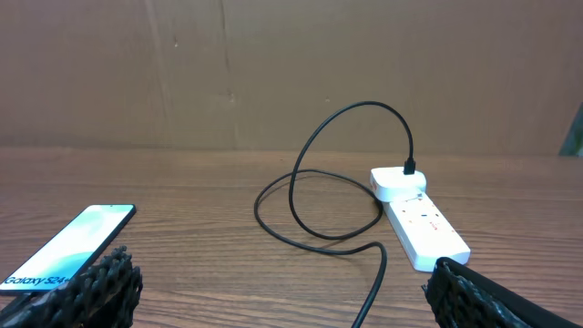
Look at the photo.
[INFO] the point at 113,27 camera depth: 0.563 m
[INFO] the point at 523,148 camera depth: 0.574 m
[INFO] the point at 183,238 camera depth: 0.386 m
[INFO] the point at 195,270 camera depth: 0.337 m
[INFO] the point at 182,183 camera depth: 0.516 m
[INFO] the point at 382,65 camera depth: 0.537 m
